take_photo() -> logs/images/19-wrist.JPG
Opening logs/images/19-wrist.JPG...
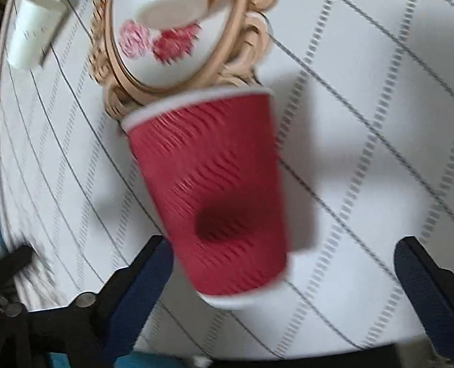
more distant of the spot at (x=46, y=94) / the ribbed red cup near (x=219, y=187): the spot at (x=46, y=94)
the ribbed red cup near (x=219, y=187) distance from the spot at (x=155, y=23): 0.148 m
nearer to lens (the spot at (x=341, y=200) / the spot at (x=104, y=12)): the spot at (x=341, y=200)
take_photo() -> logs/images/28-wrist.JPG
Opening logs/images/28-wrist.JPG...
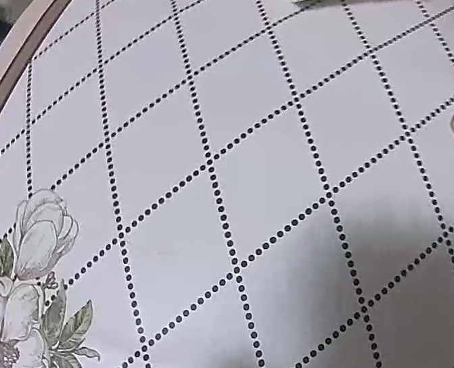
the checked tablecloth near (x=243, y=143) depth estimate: 0.239 m
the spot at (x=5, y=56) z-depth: 0.302 m
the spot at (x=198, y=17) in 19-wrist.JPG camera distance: 0.208 m
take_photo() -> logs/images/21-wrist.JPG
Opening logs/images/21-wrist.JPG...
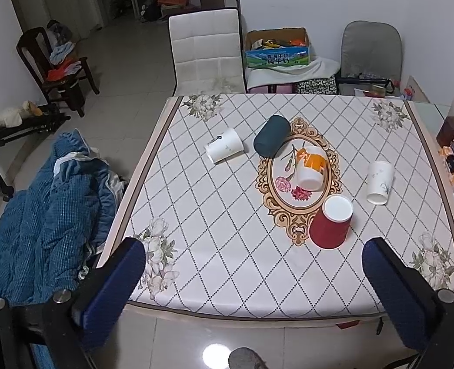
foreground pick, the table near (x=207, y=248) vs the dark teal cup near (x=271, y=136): the table
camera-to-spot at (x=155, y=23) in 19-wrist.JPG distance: 0.199 m
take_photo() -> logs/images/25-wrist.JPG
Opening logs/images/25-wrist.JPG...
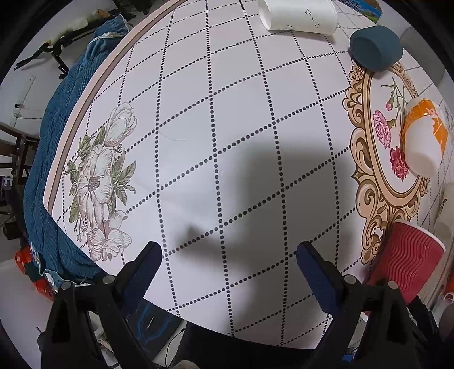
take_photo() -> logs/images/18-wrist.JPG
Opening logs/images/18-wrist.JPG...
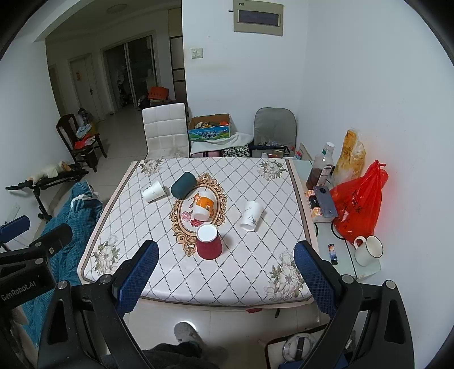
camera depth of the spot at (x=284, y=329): 0.874 m
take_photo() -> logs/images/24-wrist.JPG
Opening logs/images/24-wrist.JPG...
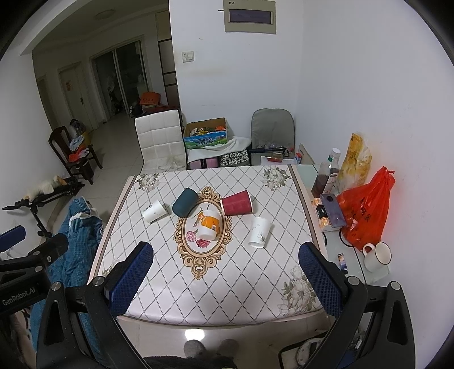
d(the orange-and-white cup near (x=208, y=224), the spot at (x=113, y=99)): 5.188 m
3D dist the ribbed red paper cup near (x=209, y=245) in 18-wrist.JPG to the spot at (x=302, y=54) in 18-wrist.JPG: 1.446 m
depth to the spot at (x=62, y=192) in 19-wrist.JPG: 0.311 m
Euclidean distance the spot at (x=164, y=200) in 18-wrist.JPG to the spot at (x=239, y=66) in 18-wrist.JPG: 1.141 m
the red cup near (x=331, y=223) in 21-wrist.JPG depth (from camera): 0.470 m
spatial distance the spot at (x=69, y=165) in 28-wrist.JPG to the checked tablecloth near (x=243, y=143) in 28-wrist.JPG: 0.108 m
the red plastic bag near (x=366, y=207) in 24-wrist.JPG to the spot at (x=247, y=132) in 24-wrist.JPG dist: 1.255 m
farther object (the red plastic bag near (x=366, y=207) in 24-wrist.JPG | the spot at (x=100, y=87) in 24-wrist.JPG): the spot at (x=100, y=87) in 24-wrist.JPG
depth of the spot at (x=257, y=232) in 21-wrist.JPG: 0.587 m
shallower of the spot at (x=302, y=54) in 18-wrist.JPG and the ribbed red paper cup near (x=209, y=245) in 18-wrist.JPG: the ribbed red paper cup near (x=209, y=245) in 18-wrist.JPG
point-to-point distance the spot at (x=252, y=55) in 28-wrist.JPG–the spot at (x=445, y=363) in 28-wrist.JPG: 0.217 m
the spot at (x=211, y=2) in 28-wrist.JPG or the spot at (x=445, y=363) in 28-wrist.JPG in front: the spot at (x=445, y=363) in 28-wrist.JPG
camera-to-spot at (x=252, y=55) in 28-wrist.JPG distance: 0.264 m
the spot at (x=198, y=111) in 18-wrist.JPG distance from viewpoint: 1.400 m
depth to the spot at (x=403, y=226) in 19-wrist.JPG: 0.161 m
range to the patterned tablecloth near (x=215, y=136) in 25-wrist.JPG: 0.155 m
